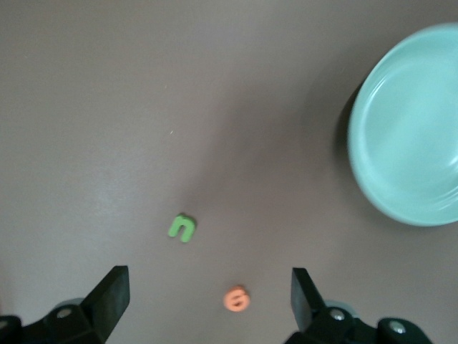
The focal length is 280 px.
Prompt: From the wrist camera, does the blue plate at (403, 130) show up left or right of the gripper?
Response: Right

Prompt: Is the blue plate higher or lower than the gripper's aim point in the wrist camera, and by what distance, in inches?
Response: Up 3.5 inches

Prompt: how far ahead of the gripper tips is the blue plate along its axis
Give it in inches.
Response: 5.5 inches

